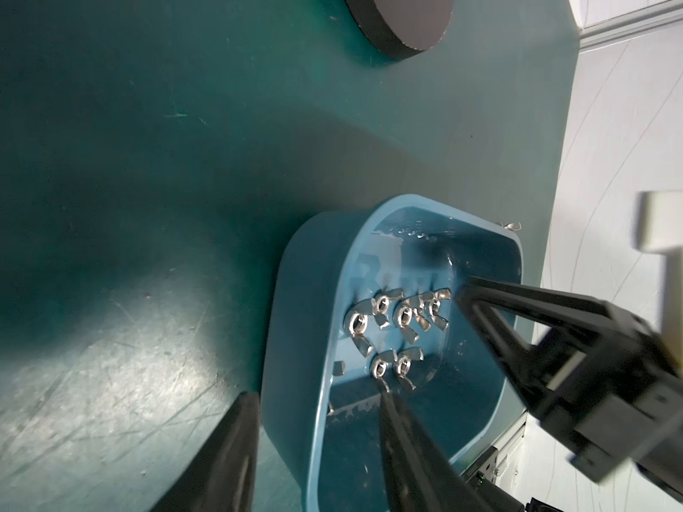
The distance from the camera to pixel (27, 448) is 9.9 centimeters.
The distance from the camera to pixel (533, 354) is 19.4 centimeters.
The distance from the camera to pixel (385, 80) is 20.7 centimeters.
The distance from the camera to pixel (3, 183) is 8.6 centimeters.
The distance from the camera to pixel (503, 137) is 36.9 centimeters.
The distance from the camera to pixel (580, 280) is 61.4 centimeters.
